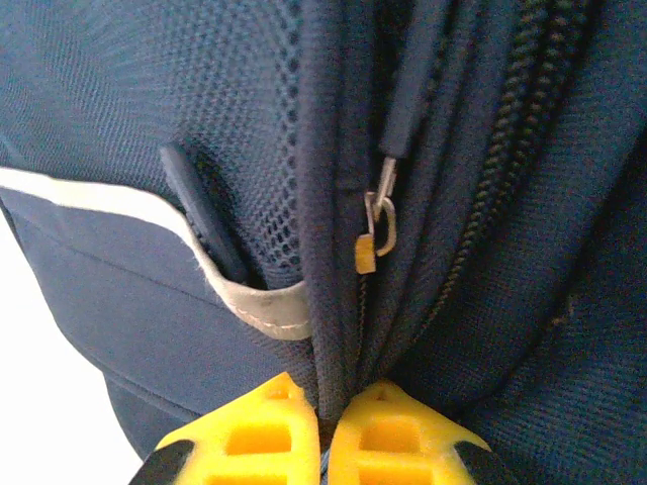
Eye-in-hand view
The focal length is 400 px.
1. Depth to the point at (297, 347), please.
2.8 inches.
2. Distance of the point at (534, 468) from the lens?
2.8 inches.
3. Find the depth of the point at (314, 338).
2.7 inches.
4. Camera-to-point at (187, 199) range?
2.8 inches.
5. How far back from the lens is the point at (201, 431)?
2.6 inches.
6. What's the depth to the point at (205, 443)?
2.5 inches.
